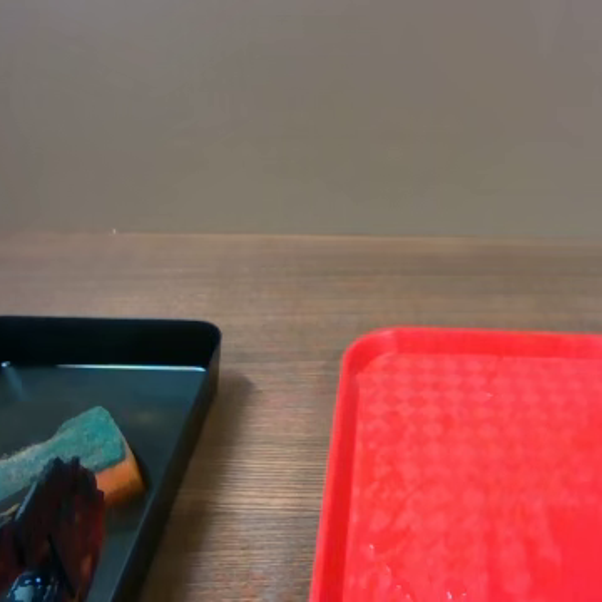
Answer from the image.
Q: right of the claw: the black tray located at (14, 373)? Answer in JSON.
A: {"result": false}
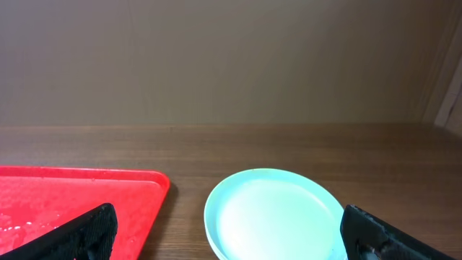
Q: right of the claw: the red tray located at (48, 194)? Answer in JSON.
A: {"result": false}
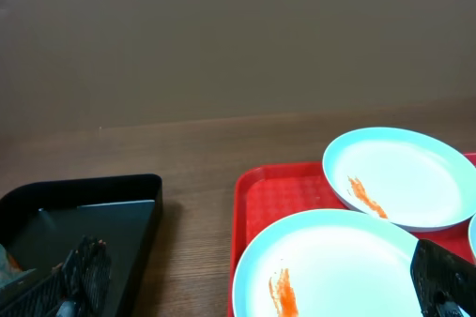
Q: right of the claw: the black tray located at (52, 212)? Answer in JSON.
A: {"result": false}
